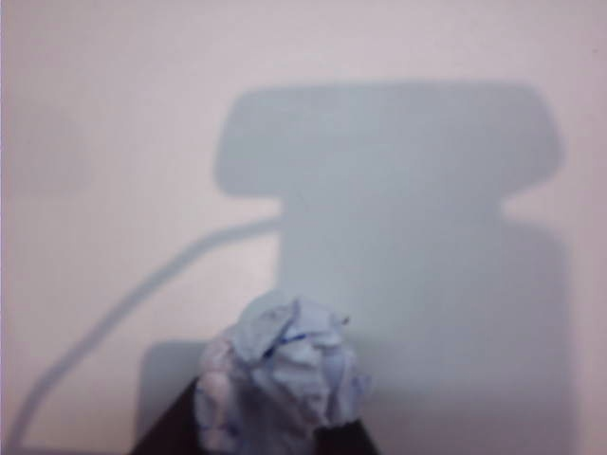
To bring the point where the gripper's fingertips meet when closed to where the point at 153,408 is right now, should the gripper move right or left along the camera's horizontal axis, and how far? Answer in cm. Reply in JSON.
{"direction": "left", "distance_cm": 3.1}

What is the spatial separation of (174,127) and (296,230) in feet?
0.136

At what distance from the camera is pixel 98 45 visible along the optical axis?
0.376 feet

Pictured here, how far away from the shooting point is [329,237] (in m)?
0.108

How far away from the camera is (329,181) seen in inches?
4.25

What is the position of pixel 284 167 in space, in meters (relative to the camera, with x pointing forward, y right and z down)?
(0.109, -0.006, -0.015)

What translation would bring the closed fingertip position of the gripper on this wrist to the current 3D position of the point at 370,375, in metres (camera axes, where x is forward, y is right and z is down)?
(0.010, 0.024, -0.001)

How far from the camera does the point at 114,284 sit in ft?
0.370

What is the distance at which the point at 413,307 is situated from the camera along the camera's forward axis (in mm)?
105

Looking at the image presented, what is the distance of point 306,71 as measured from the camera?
0.109m

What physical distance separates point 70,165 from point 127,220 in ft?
0.071

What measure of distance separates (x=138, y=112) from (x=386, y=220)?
70mm

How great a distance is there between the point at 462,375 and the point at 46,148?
12.1 cm

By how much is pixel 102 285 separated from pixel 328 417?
68 mm

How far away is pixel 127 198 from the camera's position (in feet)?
0.370

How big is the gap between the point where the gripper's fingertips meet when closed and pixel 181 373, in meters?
0.028

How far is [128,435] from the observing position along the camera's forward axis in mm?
112

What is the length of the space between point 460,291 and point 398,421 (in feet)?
0.115

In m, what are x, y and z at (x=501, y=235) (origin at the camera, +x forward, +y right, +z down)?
(0.104, 0.046, 0.002)

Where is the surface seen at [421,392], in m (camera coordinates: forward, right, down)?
(0.105, 0.027, 0.040)

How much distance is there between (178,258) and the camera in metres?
0.111
